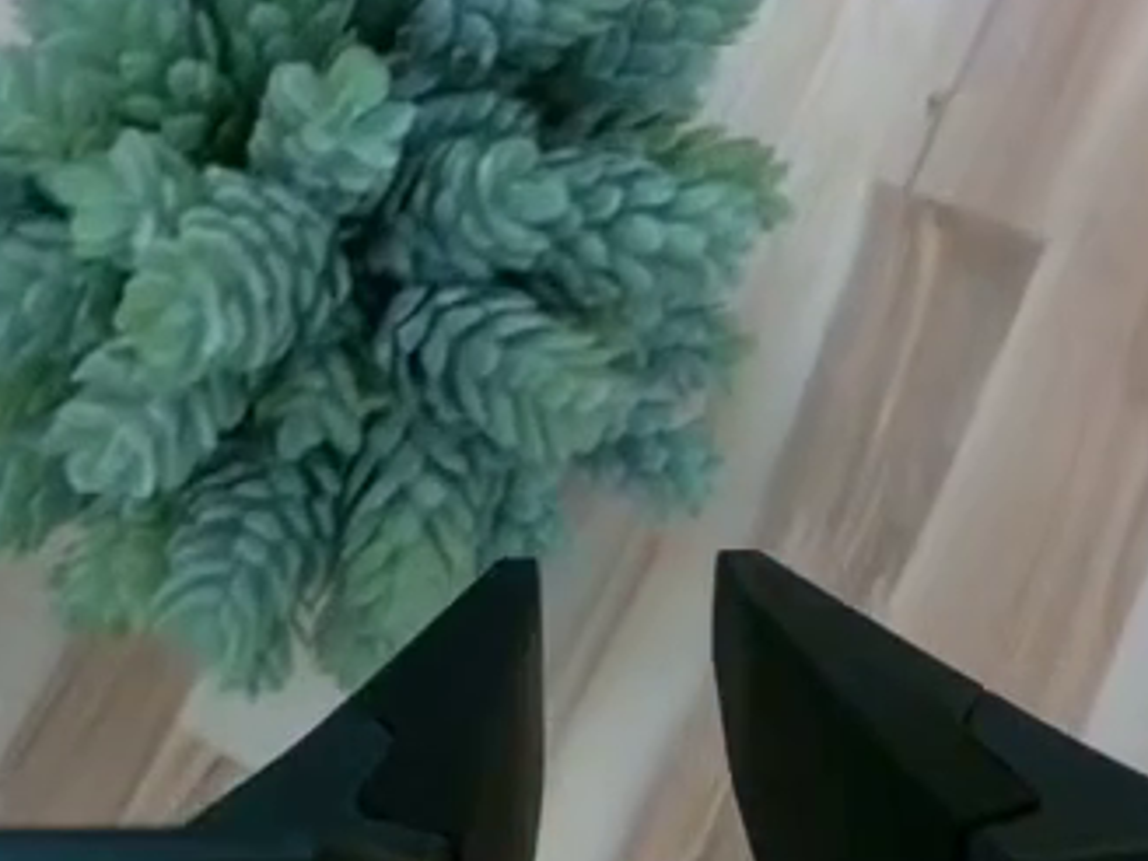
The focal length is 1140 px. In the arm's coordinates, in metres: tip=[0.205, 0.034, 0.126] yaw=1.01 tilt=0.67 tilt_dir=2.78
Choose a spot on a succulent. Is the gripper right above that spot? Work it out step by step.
Succulent: at (337, 225)
Where the gripper would land: (671, 693)
Gap right in the picture: about -0.038 m
Gap up in the picture: about 0.054 m
Picture right, in the arm's axes = (cos(yaw), sin(yaw)) = (cos(1.01), sin(1.01)) = (0.532, 0.847)
Picture up, in the arm's axes = (-sin(yaw), cos(yaw)) = (-0.847, 0.532)
Move = gap right * picture right + gap up * picture up = -0.038 * (0.532, 0.847) + 0.054 * (-0.847, 0.532) = (-0.066, -0.003) m
Target = tip + move = (0.205, 0.034) + (-0.066, -0.003) = (0.139, 0.031) m
Length of the move = sqrt((-0.066)^2 + (-0.003)^2) = 0.066 m
Lined up (within 0.02 m)? 0.066 >= 0.02, so no
